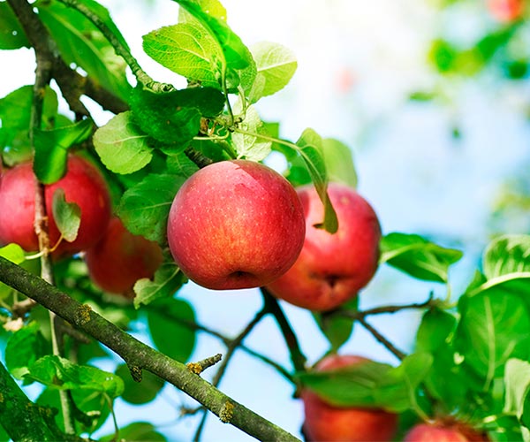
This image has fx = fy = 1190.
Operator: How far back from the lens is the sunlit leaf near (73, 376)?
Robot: 0.667 meters.
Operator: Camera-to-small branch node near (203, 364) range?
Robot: 0.599 meters.
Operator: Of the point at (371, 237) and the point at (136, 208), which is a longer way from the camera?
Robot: The point at (371, 237).
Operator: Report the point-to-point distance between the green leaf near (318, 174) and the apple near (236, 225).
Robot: 0.063 meters.
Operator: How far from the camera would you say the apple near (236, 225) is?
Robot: 0.645 meters.
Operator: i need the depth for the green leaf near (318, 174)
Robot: 0.677 meters.
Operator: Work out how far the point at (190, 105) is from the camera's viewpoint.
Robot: 0.622 meters.
